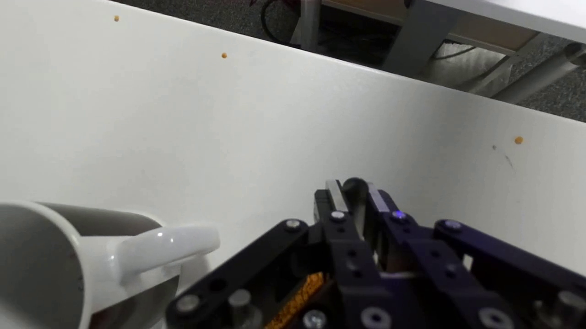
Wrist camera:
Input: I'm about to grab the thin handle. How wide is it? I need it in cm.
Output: about 1.8 cm
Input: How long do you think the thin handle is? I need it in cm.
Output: about 5.4 cm
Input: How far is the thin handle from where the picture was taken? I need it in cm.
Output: about 14.8 cm
